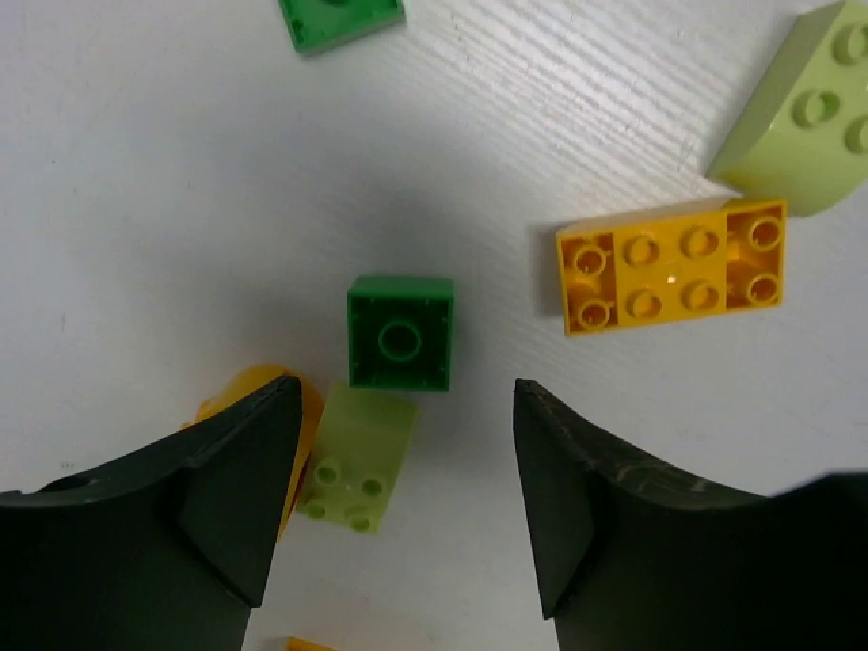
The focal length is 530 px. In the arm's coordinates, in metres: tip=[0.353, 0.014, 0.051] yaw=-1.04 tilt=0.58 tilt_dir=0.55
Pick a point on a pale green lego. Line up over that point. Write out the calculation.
Pale green lego: pixel (796, 145)
Going straight down, the gripper lands at: (408, 366)
Gap right in the image ≈ 0.106 m
Gap up in the image ≈ 0.066 m
Image right, in the arm's axes = (cos(yaw), sin(yaw)) = (cos(-1.04), sin(-1.04)) = (0.506, -0.862)
Image up, in the arm's axes = (-sin(yaw), cos(yaw)) = (0.862, 0.506)
Move = gap right × image right + gap up × image up = 0.106 × (0.506, -0.862) + 0.066 × (0.862, 0.506) = (0.111, -0.058) m
Target = tip + move = (0.353, 0.014) + (0.111, -0.058) = (0.464, -0.044) m
Distance to move = √(0.111² + (-0.058)²) = 0.125 m
Lined up to begin with (within 0.02 m)? 0.125 ≥ 0.02, so no
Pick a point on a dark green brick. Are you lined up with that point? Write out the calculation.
Dark green brick: pixel (399, 315)
Going straight down, the gripper lands at: (408, 366)
Gap right in the image ≈ -0.002 m
Gap up in the image ≈ 0.016 m
Image right, in the arm's axes = (cos(yaw), sin(yaw)) = (cos(-1.04), sin(-1.04)) = (0.506, -0.862)
Image up, in the arm's axes = (-sin(yaw), cos(yaw)) = (0.862, 0.506)
Move = gap right × image right + gap up × image up = -0.002 × (0.506, -0.862) + 0.016 × (0.862, 0.506) = (0.013, 0.010) m
Target = tip + move = (0.353, 0.014) + (0.013, 0.010) = (0.366, 0.024) m
Distance to move = √(0.013² + 0.010²) = 0.016 m
Lined up (within 0.02 m)? 0.016 < 0.02, so yes
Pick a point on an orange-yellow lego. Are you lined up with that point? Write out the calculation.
Orange-yellow lego: pixel (703, 258)
Going straight down, the gripper lands at: (408, 366)
Gap right in the image ≈ 0.084 m
Gap up in the image ≈ 0.035 m
Image right, in the arm's axes = (cos(yaw), sin(yaw)) = (cos(-1.04), sin(-1.04)) = (0.506, -0.862)
Image up, in the arm's axes = (-sin(yaw), cos(yaw)) = (0.862, 0.506)
Move = gap right × image right + gap up × image up = 0.084 × (0.506, -0.862) + 0.035 × (0.862, 0.506) = (0.073, -0.055) m
Target = tip + move = (0.353, 0.014) + (0.073, -0.055) = (0.426, -0.041) m
Distance to move = √(0.073² + (-0.055)²) = 0.091 m
Lined up (within 0.02 m)? 0.091 ≥ 0.02, so no
